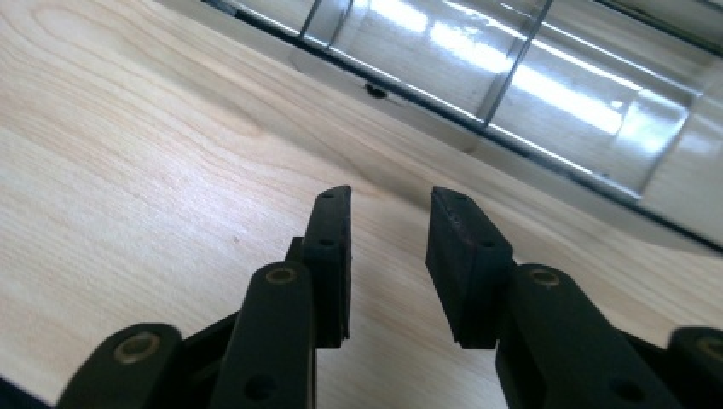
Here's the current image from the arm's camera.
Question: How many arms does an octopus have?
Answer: Eight arms

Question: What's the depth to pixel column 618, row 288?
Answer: 0.124 m.

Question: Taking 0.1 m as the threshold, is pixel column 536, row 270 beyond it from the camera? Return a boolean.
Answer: False

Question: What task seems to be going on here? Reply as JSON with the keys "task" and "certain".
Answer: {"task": "an open, empty gripper is positioned over a wood-grain surface near a clear divided container; the exact task isn't clear", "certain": false}

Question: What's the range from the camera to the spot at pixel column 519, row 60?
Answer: 0.126 m.

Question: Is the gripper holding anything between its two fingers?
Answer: No, there is nothing between the fingers.

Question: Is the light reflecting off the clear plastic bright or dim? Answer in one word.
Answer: Bright

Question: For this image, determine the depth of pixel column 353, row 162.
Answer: 0.132 m.

